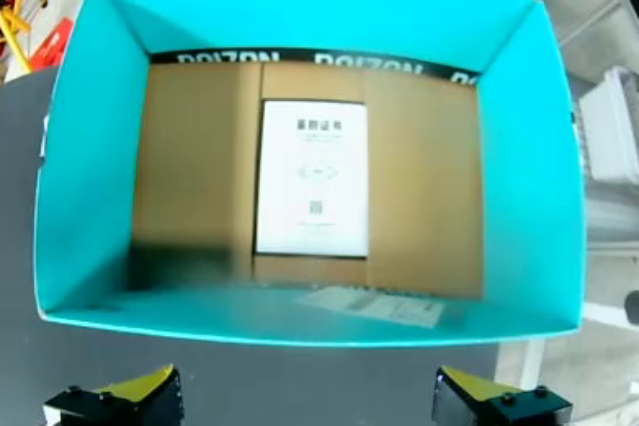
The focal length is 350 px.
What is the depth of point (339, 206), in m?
0.346
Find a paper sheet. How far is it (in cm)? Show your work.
Location: (312, 177)
Edges: (258, 177), (366, 180)
Apparent size = √((366 - 258)² + (180 - 177)²) = 108 px
Real size ≈ 11.0 cm
Depth = focal length × real size / apparent size = 350 × 11.0 / 108 = 35.6 cm
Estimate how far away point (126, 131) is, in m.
0.314
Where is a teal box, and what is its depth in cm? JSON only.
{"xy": [64, 193], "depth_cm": 21.9}
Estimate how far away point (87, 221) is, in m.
0.257
